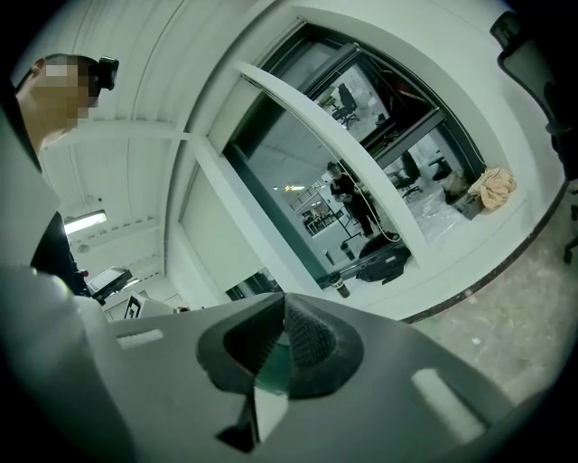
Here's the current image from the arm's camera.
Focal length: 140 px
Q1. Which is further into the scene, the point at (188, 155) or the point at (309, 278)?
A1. point at (188, 155)

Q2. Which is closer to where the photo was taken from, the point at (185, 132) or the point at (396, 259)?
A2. point at (396, 259)

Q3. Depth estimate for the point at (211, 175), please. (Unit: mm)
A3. 1089

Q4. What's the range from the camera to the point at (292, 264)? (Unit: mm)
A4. 1006

